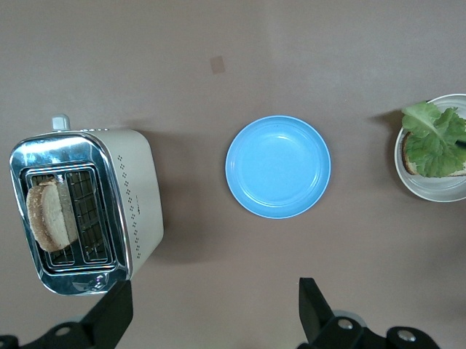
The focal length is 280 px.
Should someone behind the camera, looking the same way, grab the toaster with their left or right hand to avoid reaching across their body?
Answer: Left
In standard pixel coordinates, does the lettuce have a larger x-coordinate than the toaster?
Answer: Yes
Stitching this image onto the left end of a panorama, would the lettuce sit nearer the stitch line than the far edge?
Answer: Yes
